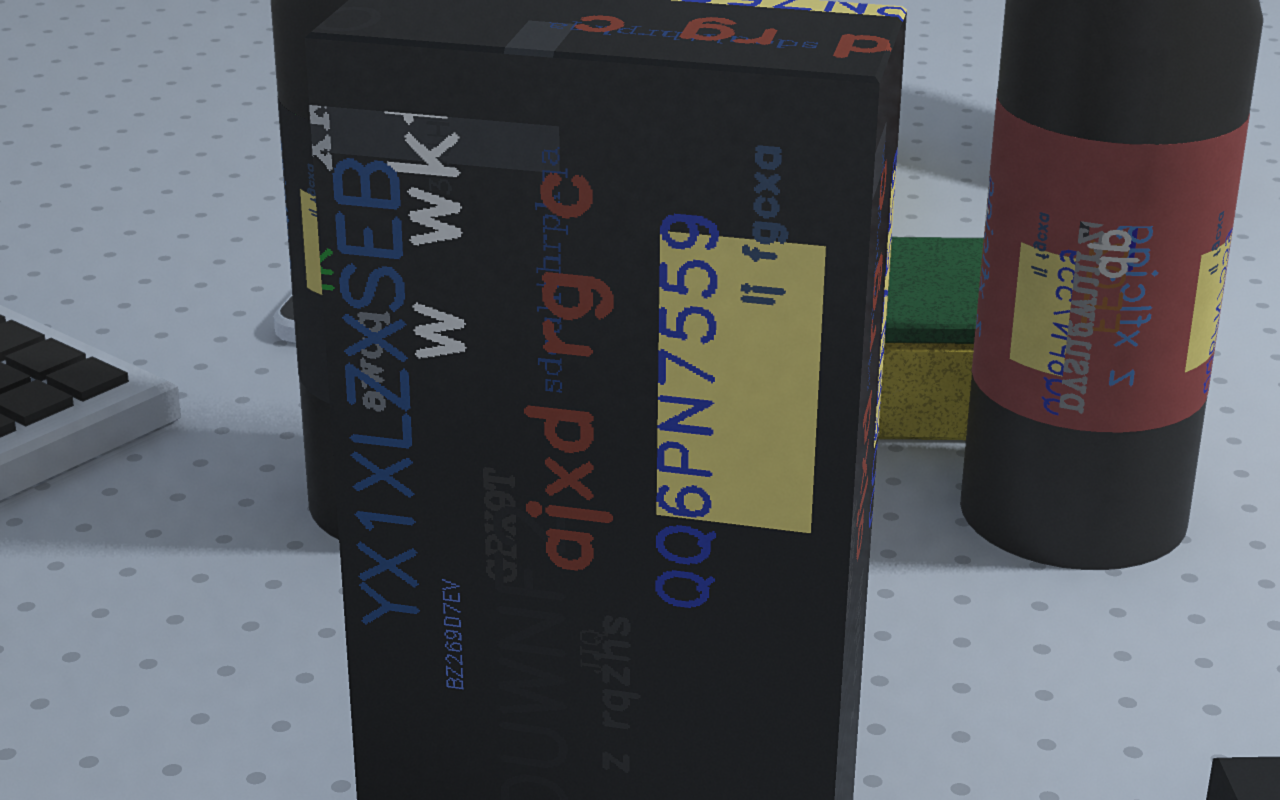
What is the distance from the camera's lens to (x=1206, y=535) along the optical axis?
1.812 feet

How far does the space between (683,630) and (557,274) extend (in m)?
0.069

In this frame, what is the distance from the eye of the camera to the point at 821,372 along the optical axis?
0.336 meters

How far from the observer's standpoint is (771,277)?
33.0 cm

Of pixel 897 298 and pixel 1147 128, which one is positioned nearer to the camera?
pixel 1147 128

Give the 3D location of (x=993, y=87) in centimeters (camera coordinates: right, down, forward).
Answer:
(14.5, -12.8, 86.6)

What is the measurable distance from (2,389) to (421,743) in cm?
24.8

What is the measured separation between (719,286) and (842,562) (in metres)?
0.053

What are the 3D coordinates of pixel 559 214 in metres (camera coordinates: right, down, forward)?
(-0.013, -0.029, 0.333)

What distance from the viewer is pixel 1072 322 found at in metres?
0.507

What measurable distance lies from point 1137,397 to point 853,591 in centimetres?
17.5

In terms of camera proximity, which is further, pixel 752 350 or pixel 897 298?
pixel 897 298

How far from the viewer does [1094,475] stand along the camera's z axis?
0.524m

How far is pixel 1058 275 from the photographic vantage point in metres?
0.504

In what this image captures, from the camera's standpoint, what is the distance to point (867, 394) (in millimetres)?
350

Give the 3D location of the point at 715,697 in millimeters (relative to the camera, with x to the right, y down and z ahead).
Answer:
(13, 52, 369)

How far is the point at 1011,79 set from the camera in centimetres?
49.9

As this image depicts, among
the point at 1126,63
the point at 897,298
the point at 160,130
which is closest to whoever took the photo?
the point at 1126,63

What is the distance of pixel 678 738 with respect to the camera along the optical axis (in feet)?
1.230

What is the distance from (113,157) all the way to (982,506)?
39.2cm

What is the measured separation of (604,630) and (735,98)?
101mm

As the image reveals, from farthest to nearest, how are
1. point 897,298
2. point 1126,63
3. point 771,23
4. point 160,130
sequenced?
point 160,130, point 897,298, point 1126,63, point 771,23
